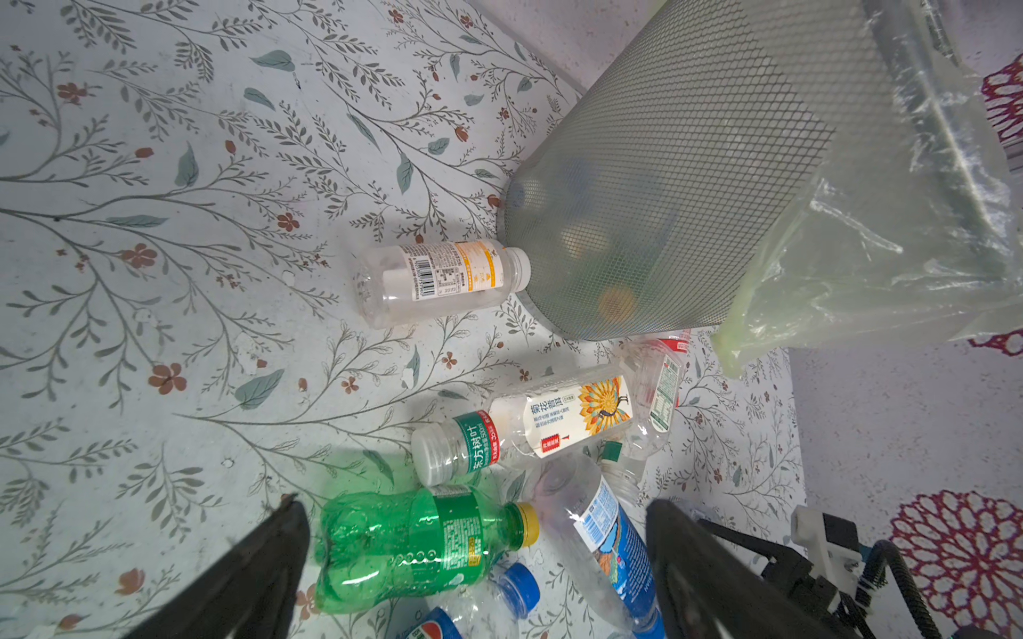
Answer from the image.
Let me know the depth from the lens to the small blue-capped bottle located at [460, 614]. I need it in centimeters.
About 28.4 cm
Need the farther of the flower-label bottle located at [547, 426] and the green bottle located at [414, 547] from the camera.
The flower-label bottle
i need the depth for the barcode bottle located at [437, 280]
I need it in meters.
About 0.267 m
